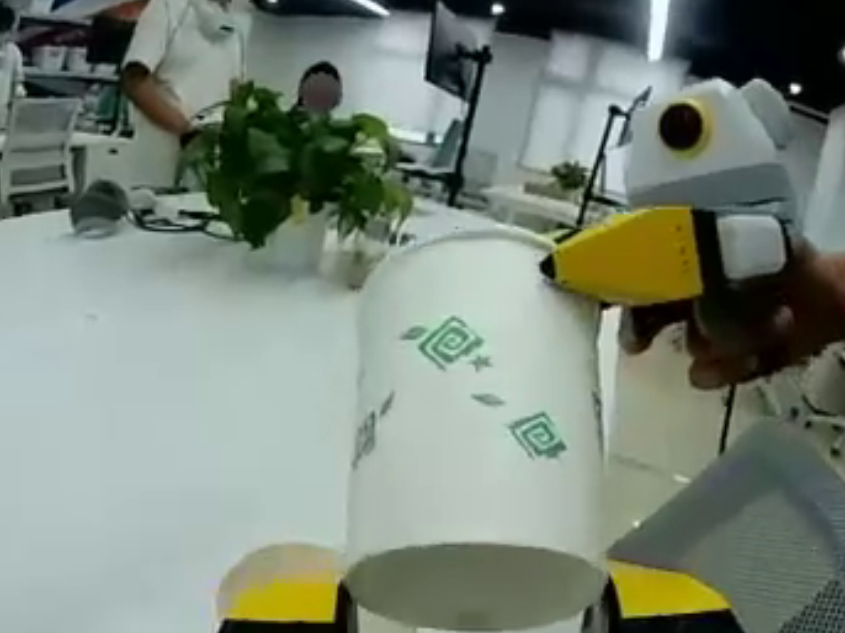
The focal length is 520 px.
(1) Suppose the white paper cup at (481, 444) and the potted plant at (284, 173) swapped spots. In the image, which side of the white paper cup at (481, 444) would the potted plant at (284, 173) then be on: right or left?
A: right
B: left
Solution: A: right
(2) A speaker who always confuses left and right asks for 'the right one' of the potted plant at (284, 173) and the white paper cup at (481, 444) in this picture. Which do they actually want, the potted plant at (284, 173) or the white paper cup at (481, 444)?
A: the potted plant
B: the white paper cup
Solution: A: the potted plant
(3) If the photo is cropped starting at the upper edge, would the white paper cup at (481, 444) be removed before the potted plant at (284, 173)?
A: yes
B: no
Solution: B: no
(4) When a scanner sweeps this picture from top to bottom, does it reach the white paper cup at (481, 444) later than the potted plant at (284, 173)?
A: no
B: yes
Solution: B: yes
